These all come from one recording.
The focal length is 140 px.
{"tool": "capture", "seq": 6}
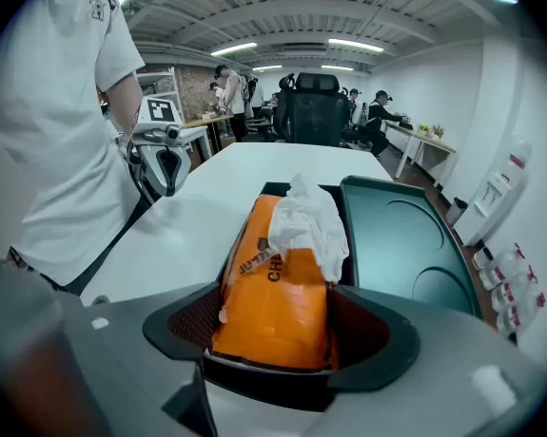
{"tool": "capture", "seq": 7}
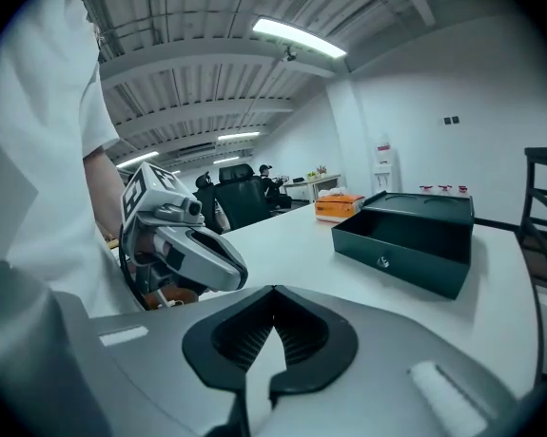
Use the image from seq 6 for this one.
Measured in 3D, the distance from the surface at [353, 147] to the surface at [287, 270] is 45 in.
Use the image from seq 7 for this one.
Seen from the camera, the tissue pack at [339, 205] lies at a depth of 16 in.
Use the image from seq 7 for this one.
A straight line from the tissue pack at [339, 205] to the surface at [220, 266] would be 15 in long.
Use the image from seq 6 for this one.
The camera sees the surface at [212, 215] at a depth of 11 in.
